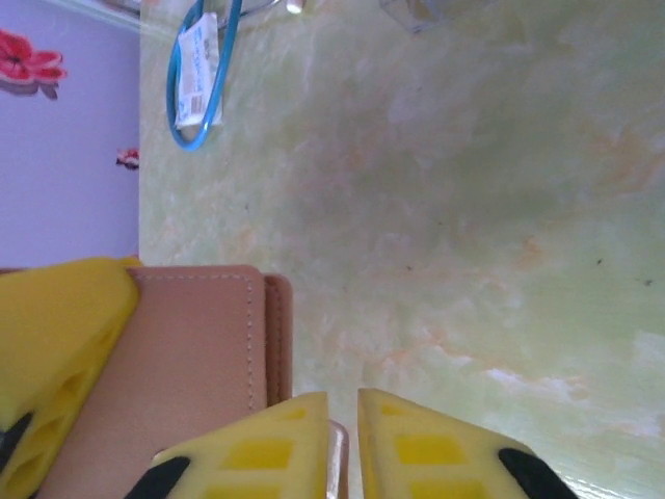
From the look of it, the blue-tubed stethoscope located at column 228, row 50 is 34.4 cm from the camera.
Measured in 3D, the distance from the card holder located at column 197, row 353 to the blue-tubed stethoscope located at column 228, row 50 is 31.8 cm.
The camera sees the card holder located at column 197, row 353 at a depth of 10.2 cm.
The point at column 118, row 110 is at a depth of 64.5 cm.
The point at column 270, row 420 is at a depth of 7.5 cm.
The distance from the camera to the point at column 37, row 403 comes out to 8.8 cm.
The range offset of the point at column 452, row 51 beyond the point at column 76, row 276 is 10.7 cm.
